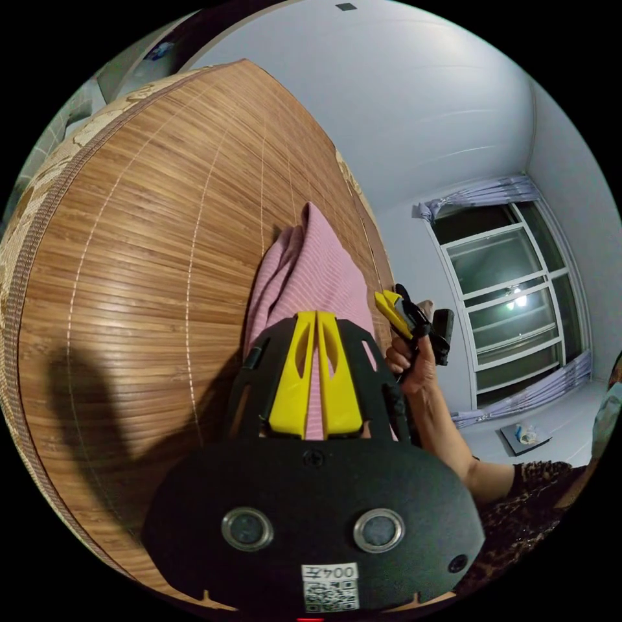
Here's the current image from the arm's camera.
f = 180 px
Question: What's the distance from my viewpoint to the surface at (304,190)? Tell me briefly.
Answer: Estimated at 0.31 m.

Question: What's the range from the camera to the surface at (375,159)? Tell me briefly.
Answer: 1.49 m, roughly.

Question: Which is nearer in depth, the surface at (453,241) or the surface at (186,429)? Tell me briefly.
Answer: Looks like the surface at (186,429).

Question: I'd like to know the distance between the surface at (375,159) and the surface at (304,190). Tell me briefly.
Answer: Roughly 2.02 m in a straight line.

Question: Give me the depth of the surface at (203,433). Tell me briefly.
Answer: Close to 0.09 m.

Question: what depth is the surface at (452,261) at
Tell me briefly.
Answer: 1.90 m.

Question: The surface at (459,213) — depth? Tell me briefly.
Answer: 1.85 m from the camera.

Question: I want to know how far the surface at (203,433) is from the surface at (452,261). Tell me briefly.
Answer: Looks like 2.73 m.

